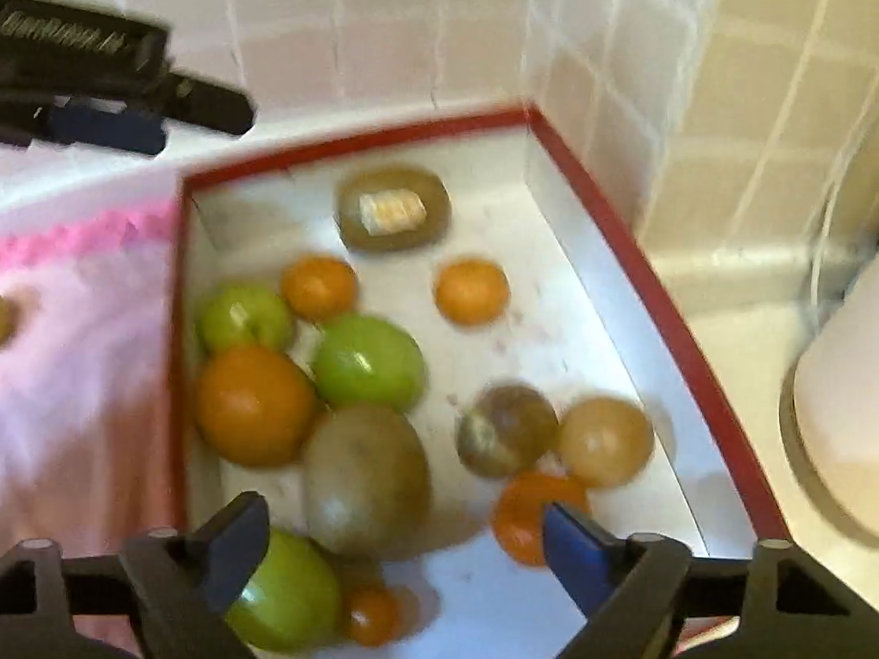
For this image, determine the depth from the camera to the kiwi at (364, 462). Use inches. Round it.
9in.
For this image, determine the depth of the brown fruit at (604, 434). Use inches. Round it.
10in.
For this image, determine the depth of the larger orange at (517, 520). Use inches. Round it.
9in.
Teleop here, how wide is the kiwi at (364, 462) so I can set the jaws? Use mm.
51mm.
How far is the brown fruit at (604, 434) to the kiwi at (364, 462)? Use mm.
103mm.
